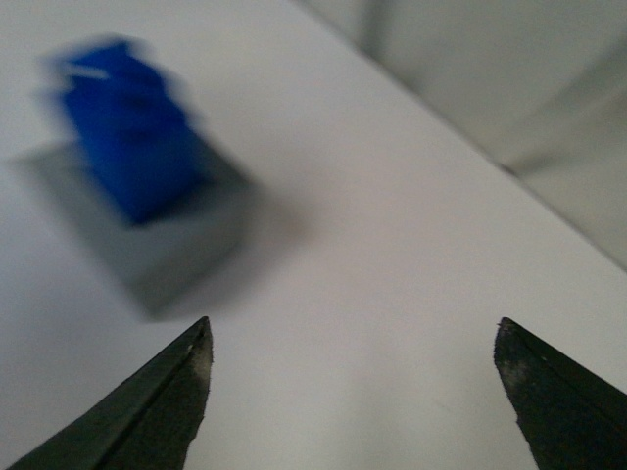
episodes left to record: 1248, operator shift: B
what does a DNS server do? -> It translates domain names into IP addresses.
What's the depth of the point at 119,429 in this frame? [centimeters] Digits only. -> 6.3
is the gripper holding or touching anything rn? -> No, the gripper isn't holding or touching anything.
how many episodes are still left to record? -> 1248 episodes
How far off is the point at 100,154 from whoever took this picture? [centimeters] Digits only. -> 16.8
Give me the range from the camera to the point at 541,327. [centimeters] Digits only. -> 34.3
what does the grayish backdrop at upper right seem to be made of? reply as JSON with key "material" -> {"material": "fabric"}
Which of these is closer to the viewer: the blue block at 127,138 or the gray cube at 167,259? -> blue block
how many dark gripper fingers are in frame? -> Two dark gripper fingers are visible.
